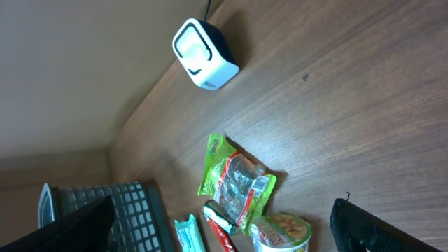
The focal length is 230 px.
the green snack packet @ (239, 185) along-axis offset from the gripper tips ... 26.9 centimetres
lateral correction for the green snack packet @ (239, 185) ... right
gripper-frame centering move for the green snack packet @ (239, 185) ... 3.0 centimetres right, 20.7 centimetres down
